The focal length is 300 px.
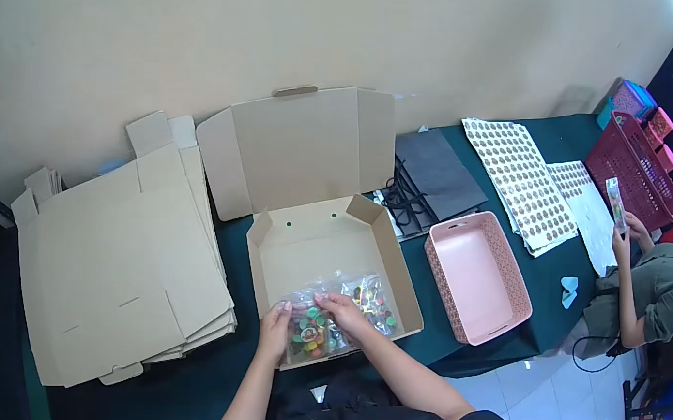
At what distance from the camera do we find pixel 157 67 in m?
0.50

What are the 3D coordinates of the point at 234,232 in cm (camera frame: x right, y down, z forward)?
(-26.7, 5.7, 74.2)

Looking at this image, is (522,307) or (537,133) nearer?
(522,307)

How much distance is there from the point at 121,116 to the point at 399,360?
0.77m

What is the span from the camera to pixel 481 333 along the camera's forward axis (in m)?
0.62

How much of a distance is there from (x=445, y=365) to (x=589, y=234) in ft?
2.56

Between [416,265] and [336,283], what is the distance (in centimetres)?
22.1

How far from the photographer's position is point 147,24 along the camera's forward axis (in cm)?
44.2

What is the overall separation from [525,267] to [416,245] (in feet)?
1.19

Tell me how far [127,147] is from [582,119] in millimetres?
2171

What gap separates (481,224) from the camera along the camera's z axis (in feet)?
2.66

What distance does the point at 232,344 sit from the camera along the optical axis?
614 mm

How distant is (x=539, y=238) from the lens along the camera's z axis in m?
0.80

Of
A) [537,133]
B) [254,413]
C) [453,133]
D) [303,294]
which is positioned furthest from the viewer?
[537,133]

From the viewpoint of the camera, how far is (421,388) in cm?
39.6

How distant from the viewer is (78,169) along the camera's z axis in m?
0.53

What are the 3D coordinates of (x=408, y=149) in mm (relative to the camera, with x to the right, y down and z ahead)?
(223, -187, 893)

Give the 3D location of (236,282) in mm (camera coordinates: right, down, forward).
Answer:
(-248, 181, 699)

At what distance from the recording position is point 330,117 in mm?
704

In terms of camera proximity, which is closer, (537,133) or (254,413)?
(254,413)

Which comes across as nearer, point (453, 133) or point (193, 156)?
point (193, 156)

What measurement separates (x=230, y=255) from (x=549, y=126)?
1.49 metres

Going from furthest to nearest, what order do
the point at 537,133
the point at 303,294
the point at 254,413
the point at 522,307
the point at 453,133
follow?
the point at 537,133, the point at 453,133, the point at 522,307, the point at 303,294, the point at 254,413
